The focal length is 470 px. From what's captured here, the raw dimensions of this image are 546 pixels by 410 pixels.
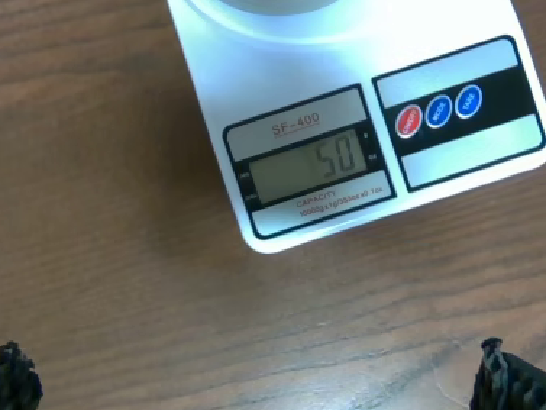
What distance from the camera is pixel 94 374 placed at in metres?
0.227

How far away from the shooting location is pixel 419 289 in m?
0.227

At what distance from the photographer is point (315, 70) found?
219mm

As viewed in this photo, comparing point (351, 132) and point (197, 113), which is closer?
point (351, 132)

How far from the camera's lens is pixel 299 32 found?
21.1cm

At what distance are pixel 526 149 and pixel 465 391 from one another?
0.379ft

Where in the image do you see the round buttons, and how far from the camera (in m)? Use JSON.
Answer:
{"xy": [438, 107], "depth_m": 0.219}

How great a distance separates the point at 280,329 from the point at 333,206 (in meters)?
0.065

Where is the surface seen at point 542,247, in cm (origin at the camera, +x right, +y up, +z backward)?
(12.9, -2.0, -22.8)

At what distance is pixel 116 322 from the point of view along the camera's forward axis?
23.0cm

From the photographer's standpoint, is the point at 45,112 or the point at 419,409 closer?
the point at 419,409

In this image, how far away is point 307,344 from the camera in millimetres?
226

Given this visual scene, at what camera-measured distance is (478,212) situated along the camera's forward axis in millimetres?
231

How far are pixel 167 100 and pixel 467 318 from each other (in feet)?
0.602

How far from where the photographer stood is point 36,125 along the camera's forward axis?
0.245m

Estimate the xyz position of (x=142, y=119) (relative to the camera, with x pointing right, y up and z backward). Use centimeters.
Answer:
(-6.8, 4.4, -24.3)

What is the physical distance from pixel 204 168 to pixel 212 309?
0.070m
